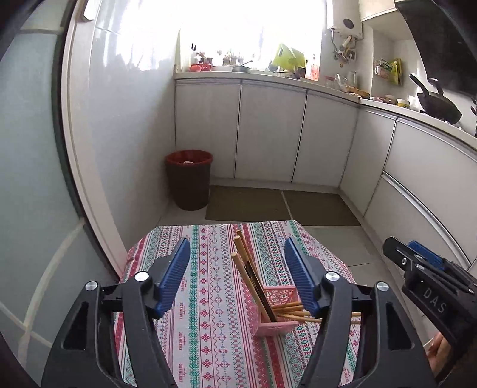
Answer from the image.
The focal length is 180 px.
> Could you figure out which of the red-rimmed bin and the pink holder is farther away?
The red-rimmed bin.
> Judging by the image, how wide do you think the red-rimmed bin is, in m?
Approx. 0.240 m.
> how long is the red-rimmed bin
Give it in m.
Approx. 0.365 m.
